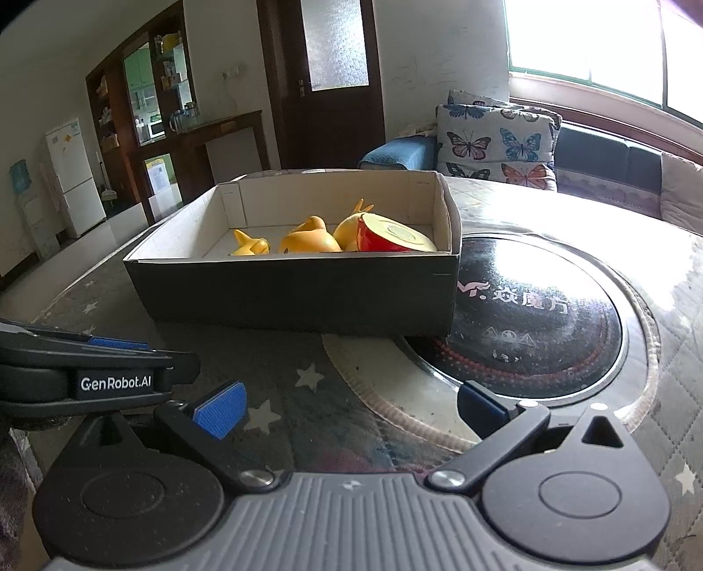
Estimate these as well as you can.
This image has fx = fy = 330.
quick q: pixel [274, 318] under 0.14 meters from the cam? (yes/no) No
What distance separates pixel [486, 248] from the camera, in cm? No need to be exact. 34 centimeters
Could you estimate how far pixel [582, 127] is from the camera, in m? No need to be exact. 1.32 meters
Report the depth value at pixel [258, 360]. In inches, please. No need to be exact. 9 inches
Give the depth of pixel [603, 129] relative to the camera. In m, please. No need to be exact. 1.37 meters
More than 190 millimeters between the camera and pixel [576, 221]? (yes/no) Yes
